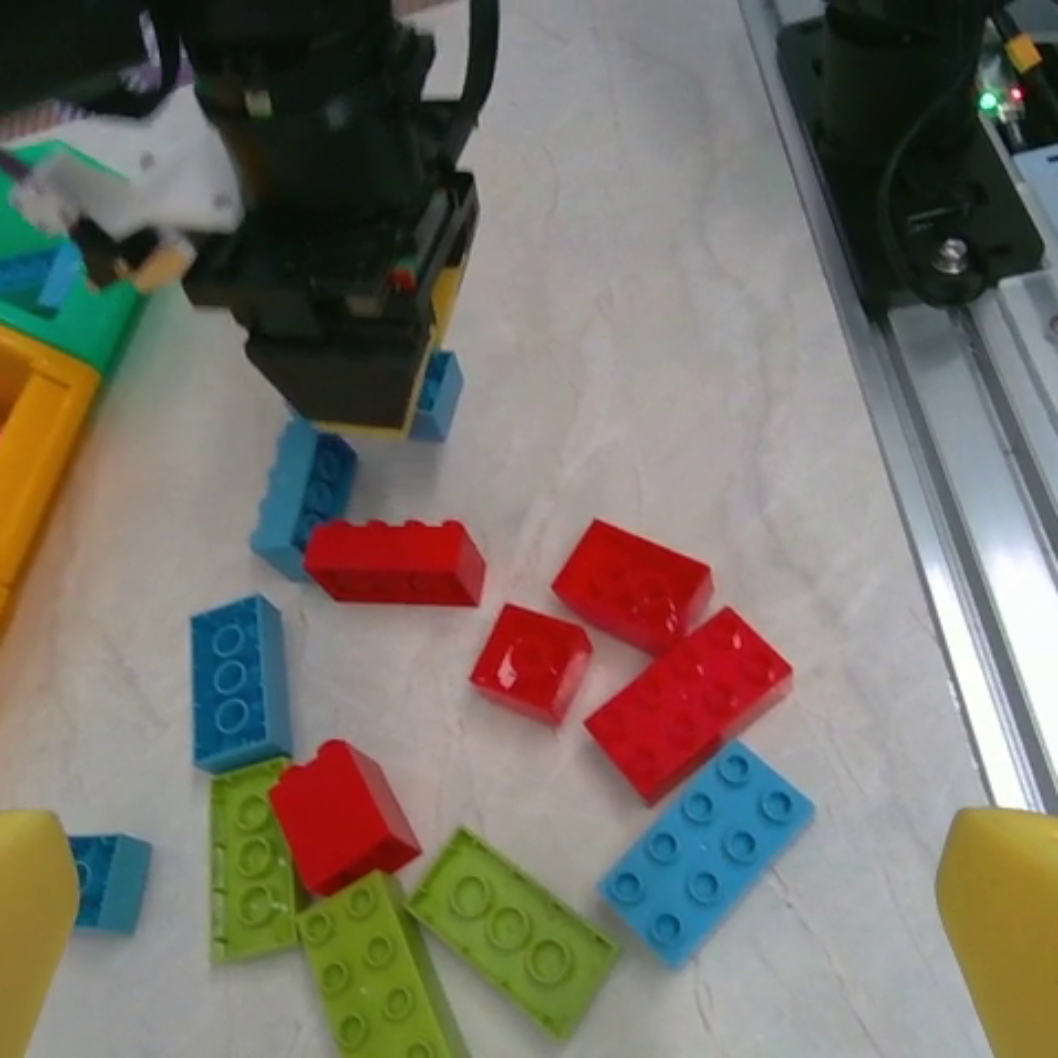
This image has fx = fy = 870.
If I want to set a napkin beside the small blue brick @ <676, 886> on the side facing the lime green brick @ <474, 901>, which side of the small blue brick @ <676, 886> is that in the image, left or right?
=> left
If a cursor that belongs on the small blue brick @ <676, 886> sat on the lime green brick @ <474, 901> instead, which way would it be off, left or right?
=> left
